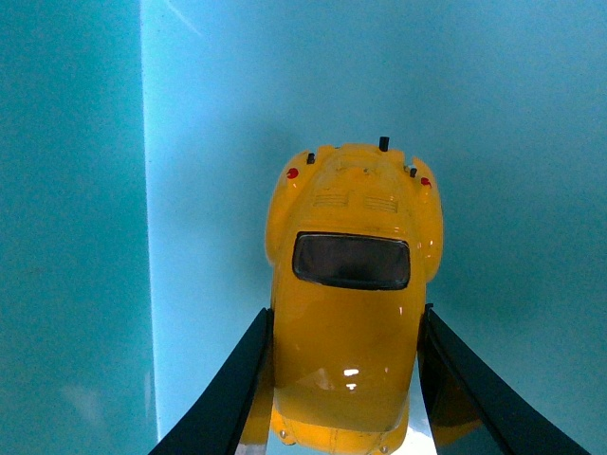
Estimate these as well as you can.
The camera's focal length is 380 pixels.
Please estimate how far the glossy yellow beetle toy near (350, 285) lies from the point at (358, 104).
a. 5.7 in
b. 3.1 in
b.
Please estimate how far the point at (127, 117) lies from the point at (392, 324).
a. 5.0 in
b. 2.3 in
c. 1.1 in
a.
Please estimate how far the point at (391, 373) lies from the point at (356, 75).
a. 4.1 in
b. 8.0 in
a.
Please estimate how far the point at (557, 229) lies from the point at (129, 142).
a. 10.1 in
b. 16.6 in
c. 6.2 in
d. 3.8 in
c.
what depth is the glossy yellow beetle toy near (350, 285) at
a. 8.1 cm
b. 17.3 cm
a.
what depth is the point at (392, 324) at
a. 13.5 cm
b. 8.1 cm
b.
